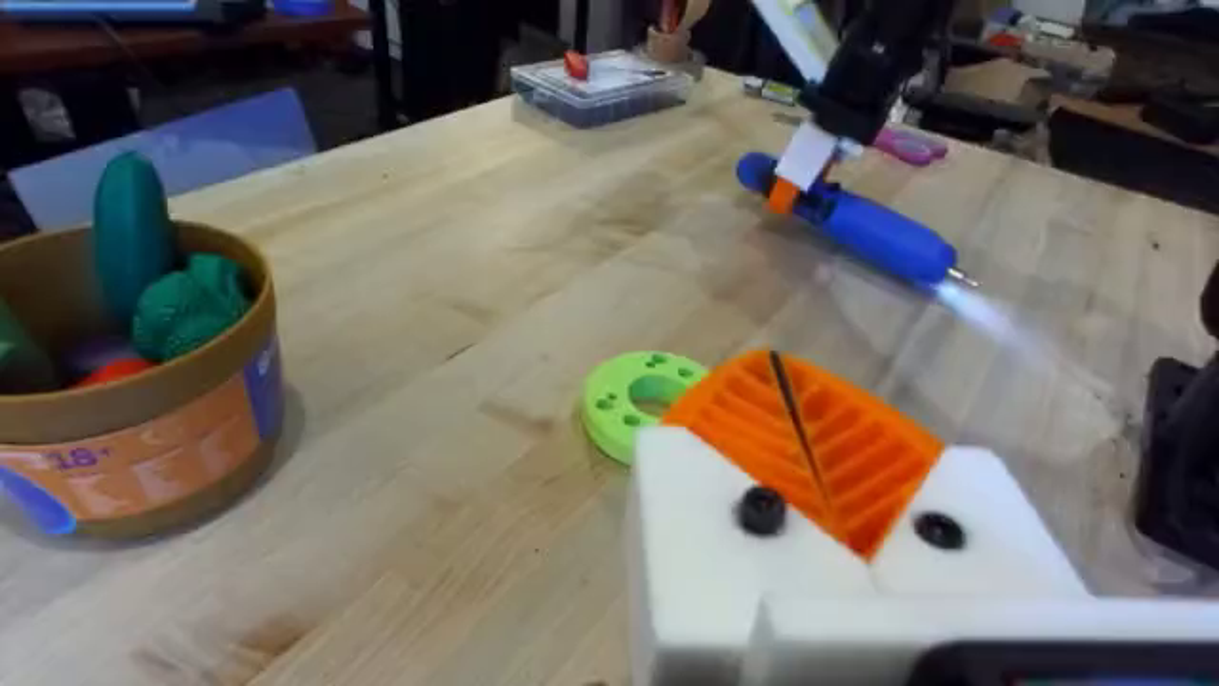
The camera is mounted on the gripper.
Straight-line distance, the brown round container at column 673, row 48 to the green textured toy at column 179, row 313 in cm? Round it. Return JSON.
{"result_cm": 79}
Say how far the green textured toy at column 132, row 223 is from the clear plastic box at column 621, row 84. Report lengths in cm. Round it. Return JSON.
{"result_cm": 60}
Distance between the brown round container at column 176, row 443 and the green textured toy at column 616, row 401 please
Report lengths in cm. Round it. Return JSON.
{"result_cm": 22}
